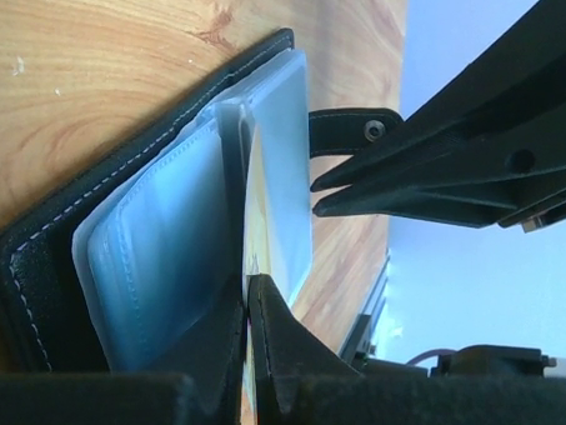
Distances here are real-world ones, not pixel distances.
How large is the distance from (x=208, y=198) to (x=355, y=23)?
9.53 inches

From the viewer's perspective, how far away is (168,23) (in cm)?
12.9

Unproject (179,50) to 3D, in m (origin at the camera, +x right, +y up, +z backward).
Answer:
(-0.026, 0.041, -0.136)

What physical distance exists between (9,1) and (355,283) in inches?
15.85

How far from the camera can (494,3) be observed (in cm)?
64.3

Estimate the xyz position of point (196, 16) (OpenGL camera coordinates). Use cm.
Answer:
(-2.3, 5.2, -14.3)

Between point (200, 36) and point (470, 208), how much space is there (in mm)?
139

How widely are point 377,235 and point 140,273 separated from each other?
0.494 metres

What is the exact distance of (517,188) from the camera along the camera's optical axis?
0.216m

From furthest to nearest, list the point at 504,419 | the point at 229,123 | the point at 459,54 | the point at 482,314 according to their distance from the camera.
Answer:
the point at 482,314 > the point at 459,54 > the point at 229,123 > the point at 504,419

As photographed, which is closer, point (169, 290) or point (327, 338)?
point (169, 290)

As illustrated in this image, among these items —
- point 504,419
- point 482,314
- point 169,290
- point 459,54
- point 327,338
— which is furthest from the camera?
point 482,314

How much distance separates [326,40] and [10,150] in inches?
8.71

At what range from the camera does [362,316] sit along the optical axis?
52.3 centimetres

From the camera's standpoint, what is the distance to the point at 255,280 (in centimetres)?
13.8

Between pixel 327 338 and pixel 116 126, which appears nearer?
pixel 116 126

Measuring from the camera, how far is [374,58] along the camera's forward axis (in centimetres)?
43.1

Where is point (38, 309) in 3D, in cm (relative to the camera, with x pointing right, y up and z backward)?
(-4.1, -1.6, -8.7)

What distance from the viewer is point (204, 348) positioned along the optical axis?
0.302 feet

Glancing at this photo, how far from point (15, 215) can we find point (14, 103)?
0.019 meters

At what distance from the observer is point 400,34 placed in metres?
0.586

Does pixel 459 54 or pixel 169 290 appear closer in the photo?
pixel 169 290

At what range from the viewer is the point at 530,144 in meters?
0.181
